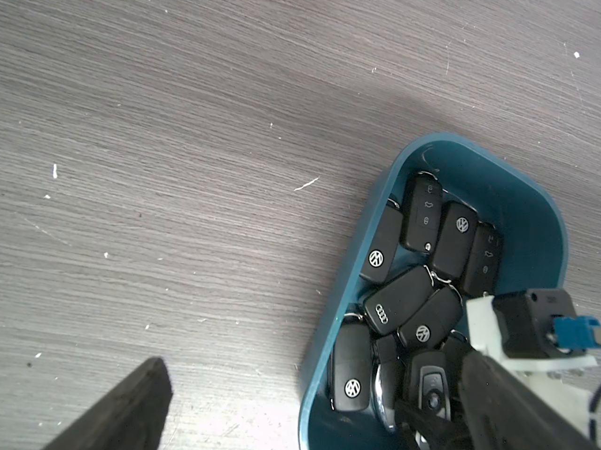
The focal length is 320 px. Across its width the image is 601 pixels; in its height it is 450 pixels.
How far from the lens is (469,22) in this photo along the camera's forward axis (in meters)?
0.323

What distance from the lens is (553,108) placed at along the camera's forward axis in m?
0.343

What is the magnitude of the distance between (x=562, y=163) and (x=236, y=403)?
0.403 m

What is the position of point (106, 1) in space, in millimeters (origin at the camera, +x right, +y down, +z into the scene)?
(-155, -168, 243)

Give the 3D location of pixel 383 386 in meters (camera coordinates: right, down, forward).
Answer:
(0.066, 0.119, 0.258)

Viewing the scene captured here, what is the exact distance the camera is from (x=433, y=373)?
9.89 inches

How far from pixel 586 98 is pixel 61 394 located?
57.8cm

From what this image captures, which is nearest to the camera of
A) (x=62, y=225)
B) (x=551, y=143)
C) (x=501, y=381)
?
(x=501, y=381)

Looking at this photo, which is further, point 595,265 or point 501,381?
point 595,265

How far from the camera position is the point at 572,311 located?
178 mm

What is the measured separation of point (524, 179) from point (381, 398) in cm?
19.5

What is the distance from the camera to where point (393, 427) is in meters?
0.259

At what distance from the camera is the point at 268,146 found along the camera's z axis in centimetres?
26.7

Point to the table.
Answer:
[97,121]

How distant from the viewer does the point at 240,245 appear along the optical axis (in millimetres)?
260

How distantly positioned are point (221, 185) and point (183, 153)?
3.8cm

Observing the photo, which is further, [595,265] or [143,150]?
[595,265]

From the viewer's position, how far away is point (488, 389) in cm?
8.3
